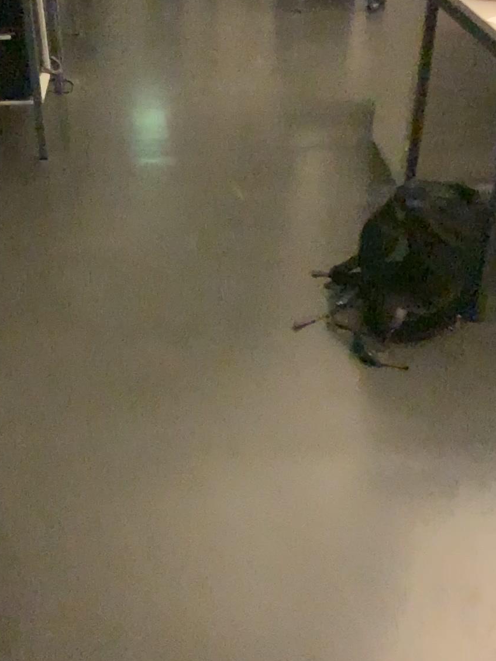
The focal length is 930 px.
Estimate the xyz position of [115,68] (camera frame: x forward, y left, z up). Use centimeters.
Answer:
(442, 63, 124)

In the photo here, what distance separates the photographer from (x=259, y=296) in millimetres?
2679

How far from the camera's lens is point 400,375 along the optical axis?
2354mm

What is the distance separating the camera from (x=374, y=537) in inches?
74.4

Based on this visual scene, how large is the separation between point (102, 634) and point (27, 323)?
1.09 metres

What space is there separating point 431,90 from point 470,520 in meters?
1.59

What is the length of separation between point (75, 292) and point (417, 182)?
4.10ft

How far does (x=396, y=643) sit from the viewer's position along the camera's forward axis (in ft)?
5.49

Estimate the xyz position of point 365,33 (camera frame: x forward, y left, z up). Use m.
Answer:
(4.84, -0.60, 1.52)

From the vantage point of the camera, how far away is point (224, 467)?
2.06 metres

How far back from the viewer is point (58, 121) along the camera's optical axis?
382 cm

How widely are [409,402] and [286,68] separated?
2.56 m

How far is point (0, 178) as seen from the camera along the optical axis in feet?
11.0

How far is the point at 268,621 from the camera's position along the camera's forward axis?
1.71 m

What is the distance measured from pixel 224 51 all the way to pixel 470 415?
2966 mm

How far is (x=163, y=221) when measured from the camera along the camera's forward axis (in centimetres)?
307

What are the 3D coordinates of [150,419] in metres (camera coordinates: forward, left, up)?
(2.20, 0.23, -0.21)
